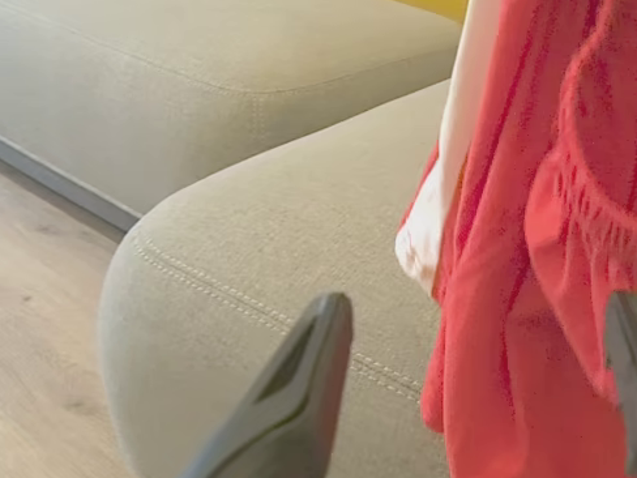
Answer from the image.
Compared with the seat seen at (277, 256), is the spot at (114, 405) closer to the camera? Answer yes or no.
no

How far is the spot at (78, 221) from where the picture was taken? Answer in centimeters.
121.0 cm

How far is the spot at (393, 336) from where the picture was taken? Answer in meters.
0.390 m

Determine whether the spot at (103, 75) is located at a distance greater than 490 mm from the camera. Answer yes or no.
yes

